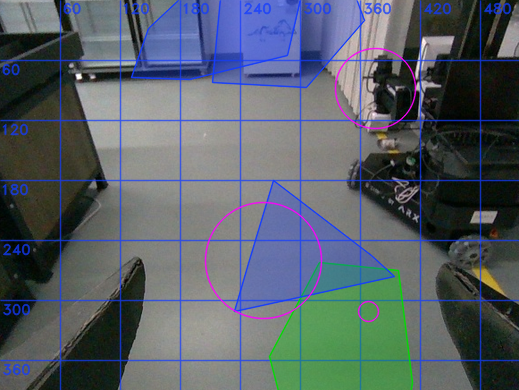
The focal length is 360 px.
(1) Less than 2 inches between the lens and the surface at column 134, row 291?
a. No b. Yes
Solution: a
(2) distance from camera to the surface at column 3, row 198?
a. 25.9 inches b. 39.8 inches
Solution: b
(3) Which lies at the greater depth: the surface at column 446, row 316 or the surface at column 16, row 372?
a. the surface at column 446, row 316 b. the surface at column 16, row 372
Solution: a
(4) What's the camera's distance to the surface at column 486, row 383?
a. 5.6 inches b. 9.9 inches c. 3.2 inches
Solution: c
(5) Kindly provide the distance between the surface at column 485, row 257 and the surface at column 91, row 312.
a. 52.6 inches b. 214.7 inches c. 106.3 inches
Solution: a
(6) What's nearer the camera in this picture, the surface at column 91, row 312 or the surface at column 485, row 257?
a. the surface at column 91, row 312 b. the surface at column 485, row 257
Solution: a
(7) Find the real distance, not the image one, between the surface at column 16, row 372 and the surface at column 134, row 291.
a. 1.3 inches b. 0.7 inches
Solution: a
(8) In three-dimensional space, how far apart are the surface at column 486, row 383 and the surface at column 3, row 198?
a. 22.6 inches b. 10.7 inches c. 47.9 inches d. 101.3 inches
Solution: c
